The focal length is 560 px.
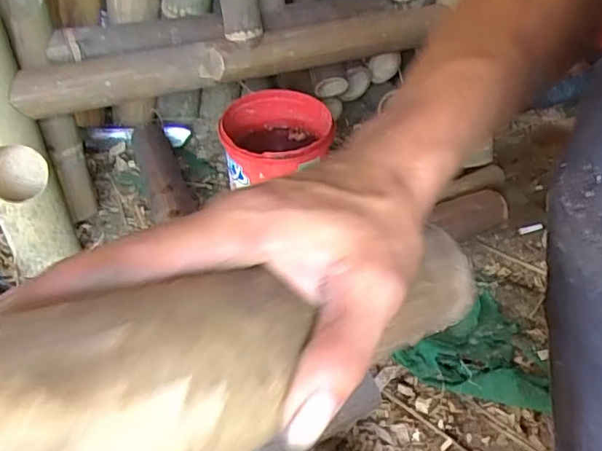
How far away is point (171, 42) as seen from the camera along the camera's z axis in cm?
69.1

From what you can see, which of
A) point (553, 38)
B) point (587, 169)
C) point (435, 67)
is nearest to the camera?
point (587, 169)

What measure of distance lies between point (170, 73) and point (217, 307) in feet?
1.76

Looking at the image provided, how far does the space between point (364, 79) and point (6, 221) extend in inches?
22.98

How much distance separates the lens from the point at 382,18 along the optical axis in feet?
2.46

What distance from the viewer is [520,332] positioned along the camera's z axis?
632 mm

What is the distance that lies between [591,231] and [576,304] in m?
0.04

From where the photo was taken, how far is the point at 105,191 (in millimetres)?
820

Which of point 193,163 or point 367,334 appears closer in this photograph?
point 367,334

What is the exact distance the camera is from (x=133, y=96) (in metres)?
0.66

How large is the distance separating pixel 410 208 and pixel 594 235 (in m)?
0.07

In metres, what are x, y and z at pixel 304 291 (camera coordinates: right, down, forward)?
(0.001, 0.024, 0.203)

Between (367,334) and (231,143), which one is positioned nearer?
(367,334)

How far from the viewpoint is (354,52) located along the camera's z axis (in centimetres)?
75.7

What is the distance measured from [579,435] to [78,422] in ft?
0.68

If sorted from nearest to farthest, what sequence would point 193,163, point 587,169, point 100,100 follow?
1. point 587,169
2. point 100,100
3. point 193,163

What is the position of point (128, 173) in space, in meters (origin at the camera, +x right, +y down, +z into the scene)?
(-0.265, -0.080, 0.862)

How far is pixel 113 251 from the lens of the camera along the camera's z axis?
0.595 feet

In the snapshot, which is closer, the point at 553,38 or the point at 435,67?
the point at 435,67

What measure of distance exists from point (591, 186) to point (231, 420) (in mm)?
133

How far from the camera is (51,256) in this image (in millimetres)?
670

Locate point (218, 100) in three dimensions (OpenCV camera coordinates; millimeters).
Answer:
(-137, -207, 937)

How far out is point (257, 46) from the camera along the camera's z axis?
689 millimetres
